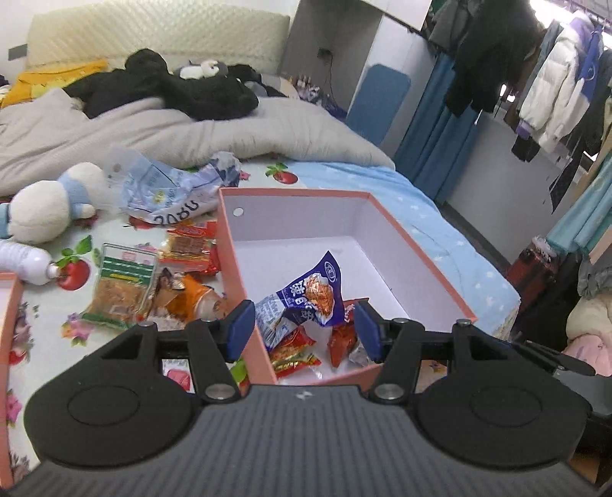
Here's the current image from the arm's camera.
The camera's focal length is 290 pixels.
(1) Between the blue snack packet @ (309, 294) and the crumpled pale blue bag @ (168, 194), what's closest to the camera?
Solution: The blue snack packet is in front.
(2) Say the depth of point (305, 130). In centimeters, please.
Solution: Roughly 87.7 centimetres from the viewpoint.
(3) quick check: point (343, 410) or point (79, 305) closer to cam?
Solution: Point (343, 410) is in front.
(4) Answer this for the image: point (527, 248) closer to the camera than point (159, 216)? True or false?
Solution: False
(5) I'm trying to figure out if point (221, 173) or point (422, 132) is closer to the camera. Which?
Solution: Point (221, 173), it seems.
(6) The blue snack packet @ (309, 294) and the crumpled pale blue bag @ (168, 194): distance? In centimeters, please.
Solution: That's roughly 36.4 centimetres.
